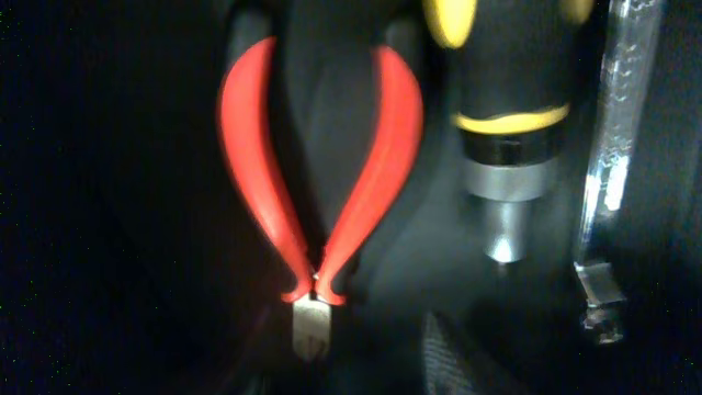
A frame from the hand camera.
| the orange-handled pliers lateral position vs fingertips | left: 24 mm |
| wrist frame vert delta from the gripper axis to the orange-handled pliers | up: 46 mm |
